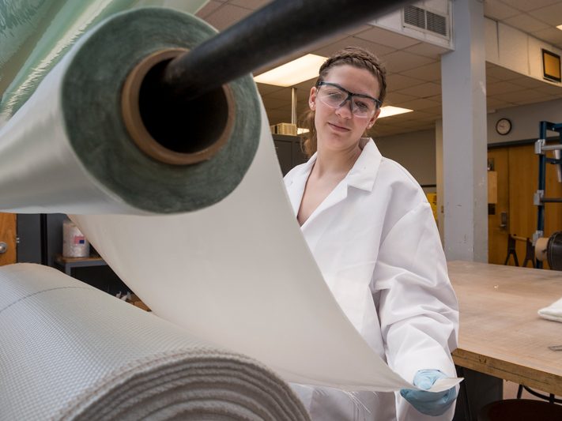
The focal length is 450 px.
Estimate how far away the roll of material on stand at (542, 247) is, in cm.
357.8
